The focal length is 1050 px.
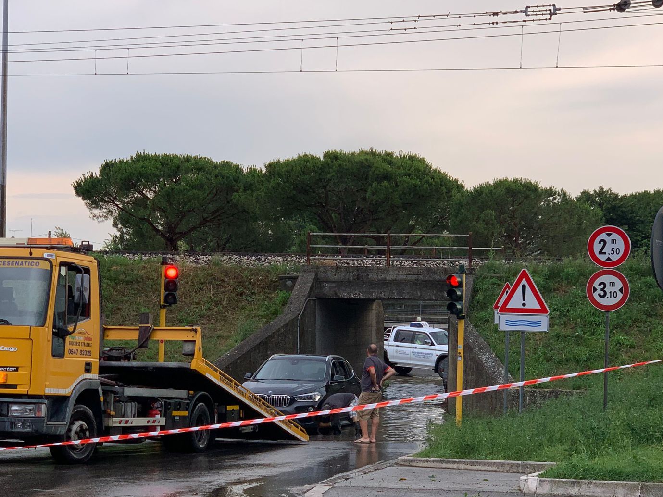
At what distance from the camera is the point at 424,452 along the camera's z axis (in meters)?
14.1

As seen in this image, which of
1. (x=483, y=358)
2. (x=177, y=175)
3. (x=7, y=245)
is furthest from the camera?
(x=177, y=175)

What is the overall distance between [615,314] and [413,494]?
19486 mm

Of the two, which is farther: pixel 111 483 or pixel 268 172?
pixel 268 172

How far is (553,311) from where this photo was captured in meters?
28.9

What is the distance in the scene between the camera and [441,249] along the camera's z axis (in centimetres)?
3405

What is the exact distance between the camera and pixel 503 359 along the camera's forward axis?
26.5m

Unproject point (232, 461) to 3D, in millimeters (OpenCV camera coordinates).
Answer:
(-1442, 3123, 15282)

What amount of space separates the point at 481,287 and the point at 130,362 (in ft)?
55.9

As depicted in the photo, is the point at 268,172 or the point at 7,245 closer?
the point at 7,245

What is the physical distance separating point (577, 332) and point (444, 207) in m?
34.4

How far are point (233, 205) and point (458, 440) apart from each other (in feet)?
157

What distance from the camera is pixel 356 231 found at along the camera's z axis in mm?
59509

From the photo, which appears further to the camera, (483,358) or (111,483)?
(483,358)

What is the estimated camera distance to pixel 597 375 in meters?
23.9

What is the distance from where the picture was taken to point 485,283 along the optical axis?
103ft

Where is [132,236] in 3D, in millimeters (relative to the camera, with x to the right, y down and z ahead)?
(-11588, -719, 60832)

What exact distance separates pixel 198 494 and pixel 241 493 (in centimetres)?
52

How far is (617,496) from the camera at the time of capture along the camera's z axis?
10279 millimetres

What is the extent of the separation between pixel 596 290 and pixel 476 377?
10.9 metres

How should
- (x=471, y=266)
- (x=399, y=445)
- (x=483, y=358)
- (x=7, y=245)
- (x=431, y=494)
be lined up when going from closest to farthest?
(x=431, y=494), (x=7, y=245), (x=399, y=445), (x=483, y=358), (x=471, y=266)

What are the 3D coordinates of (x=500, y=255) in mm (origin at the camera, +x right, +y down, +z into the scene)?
(8778, 370, 55237)

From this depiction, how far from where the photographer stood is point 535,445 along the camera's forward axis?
13.3 meters
